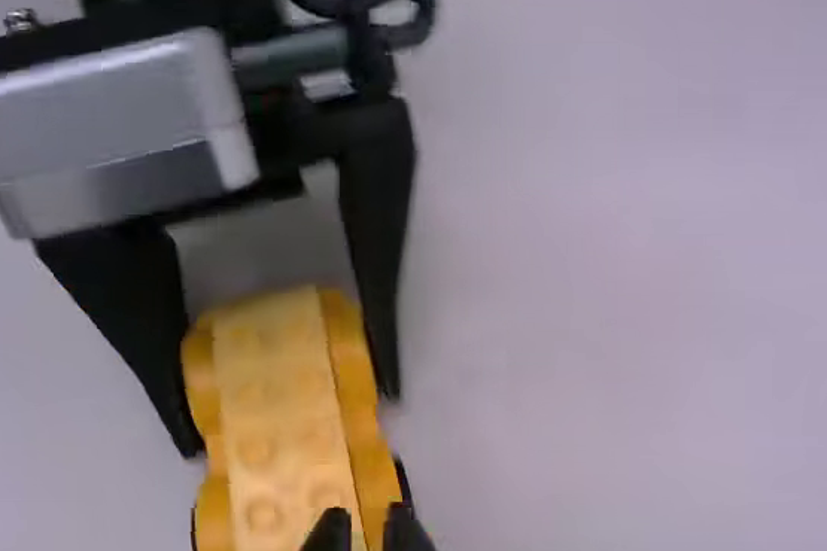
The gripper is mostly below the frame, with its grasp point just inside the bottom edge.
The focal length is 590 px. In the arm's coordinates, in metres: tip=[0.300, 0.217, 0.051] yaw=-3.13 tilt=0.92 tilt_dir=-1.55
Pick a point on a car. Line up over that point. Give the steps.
Car: at (276, 423)
Spot straight below the gripper: (369, 538)
Gap right in the picture ≈ -0.026 m
Gap up in the picture ≈ 0.035 m
Picture right, in the arm's axes = (cos(yaw), sin(yaw)) = (cos(-3.13), sin(-3.13)) = (-1.000, -0.012)
Picture up, in the arm's axes = (-sin(yaw), cos(yaw)) = (0.012, -1.000)
Move = gap right × picture right + gap up × picture up = -0.026 × (-1.000, -0.012) + 0.035 × (0.012, -1.000) = (0.026, -0.035) m
New position = tip + move = (0.300, 0.217) + (0.026, -0.035) = (0.326, 0.182) m
Length of the move = √(0.026² + (-0.035)²) = 0.044 m
Lined up already (within 0.02 m)? 0.044 ≥ 0.02, so no
